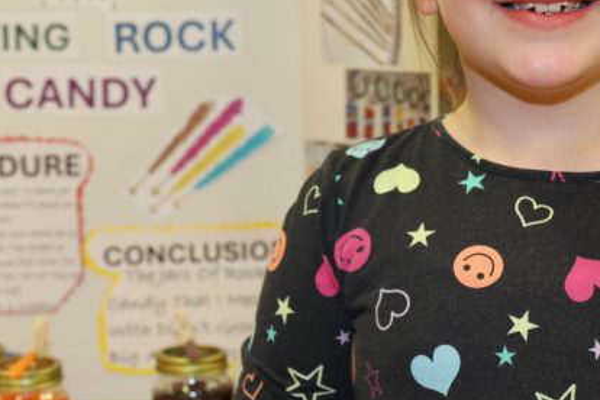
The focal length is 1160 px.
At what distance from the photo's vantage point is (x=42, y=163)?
1.76 m

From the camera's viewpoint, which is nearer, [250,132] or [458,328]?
[458,328]

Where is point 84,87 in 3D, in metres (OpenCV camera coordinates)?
(-0.33, -0.17, 1.76)

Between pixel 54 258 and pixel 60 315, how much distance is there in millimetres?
89

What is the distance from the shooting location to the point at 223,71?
177cm

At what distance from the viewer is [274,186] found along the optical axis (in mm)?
1786

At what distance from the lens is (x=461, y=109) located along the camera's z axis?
3.21 feet

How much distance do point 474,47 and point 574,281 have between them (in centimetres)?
19

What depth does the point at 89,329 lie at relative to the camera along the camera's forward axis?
180 centimetres

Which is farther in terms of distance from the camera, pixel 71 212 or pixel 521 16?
pixel 71 212

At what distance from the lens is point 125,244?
5.86ft

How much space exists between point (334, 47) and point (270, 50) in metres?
0.13

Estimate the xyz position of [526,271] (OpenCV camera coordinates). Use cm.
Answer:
(17, 5, 87)

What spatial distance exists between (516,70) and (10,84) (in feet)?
3.57

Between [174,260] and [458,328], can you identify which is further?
[174,260]

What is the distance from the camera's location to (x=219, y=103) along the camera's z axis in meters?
1.77

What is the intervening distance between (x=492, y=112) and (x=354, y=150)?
0.12 metres

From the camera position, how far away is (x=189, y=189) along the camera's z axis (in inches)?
70.1

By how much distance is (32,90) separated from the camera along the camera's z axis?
1.75 metres

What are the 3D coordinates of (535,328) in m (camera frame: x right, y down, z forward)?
(0.17, 0.09, 0.86)

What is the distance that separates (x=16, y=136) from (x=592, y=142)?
107 cm
